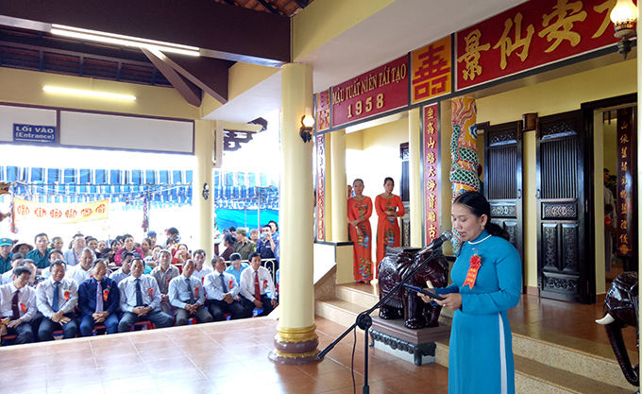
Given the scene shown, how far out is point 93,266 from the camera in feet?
20.4

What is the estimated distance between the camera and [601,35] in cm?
340

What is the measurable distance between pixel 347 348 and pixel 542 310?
6.17ft

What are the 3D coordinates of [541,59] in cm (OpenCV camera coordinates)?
(169, -105, 385)

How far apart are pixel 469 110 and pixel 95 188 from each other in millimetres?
9007

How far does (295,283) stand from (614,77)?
11.9ft

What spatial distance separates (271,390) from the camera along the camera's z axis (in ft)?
12.2

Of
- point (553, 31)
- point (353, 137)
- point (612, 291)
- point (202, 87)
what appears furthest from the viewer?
point (353, 137)

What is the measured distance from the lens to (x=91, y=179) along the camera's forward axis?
396 inches

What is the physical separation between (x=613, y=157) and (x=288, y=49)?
19.5 feet

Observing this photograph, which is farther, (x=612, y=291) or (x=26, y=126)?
(x=26, y=126)

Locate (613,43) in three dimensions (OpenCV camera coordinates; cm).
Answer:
(194, -101, 333)

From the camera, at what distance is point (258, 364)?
14.3ft

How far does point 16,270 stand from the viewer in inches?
221

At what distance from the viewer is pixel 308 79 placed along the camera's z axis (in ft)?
15.6

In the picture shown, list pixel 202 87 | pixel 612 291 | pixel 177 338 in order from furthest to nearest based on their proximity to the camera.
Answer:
pixel 202 87
pixel 177 338
pixel 612 291

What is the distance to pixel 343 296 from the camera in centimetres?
618

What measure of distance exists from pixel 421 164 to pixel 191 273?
10.6 ft

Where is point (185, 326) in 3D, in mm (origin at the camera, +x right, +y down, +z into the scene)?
(-1532, 1462, 5672)

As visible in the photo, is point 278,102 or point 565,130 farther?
point 278,102

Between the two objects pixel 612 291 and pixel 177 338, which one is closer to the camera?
pixel 612 291

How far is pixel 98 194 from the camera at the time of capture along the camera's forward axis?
11.2m

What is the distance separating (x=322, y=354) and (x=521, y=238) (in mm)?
4179
